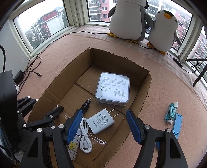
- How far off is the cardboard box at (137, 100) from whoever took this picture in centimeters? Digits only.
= 14.6
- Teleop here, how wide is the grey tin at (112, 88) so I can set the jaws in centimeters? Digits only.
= 7.0
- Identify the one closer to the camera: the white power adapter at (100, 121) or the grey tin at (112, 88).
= white power adapter
